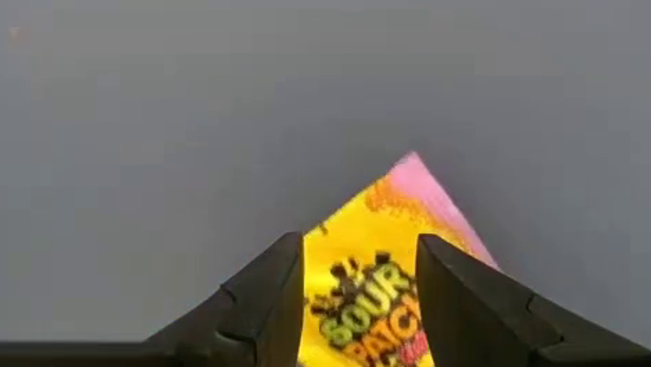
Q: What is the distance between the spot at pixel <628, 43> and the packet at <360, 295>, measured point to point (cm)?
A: I get 10.8 cm.
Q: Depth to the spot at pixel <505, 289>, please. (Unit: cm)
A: 7.6 cm.
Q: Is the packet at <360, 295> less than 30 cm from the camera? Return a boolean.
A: True
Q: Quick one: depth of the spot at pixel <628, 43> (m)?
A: The depth is 0.128 m.
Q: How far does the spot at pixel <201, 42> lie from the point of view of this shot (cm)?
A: Estimated at 14.4 cm.
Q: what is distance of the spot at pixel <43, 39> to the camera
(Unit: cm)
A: Maybe 15.0 cm.
